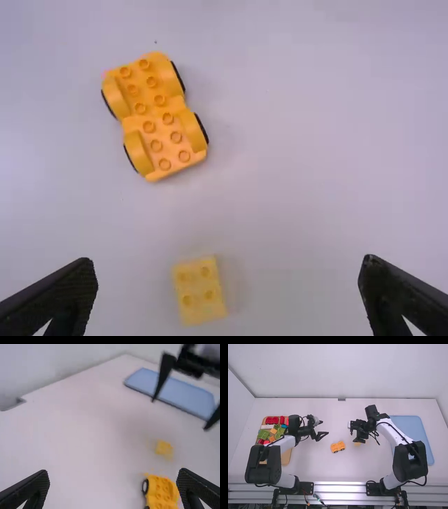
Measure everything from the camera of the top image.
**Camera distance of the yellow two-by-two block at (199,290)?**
Approximately 195 mm

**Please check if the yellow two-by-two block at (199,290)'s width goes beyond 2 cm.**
Yes

